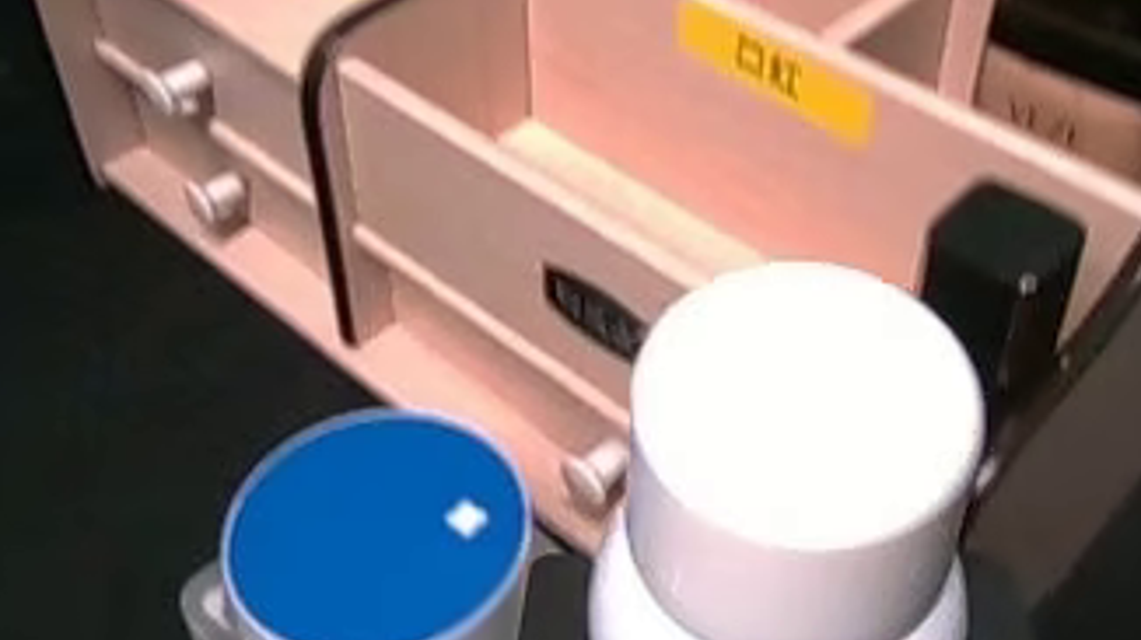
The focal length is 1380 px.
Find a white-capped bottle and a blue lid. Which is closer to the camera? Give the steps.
White-capped bottle: at (778, 624), depth ≈ 12.6 cm
Blue lid: at (376, 536), depth ≈ 24.2 cm
Compare the depths: 12.6 < 24.2
Closer: white-capped bottle
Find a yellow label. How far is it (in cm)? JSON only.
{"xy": [771, 68], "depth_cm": 28.3}
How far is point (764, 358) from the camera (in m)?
0.132
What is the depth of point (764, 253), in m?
0.311
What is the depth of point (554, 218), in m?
0.261
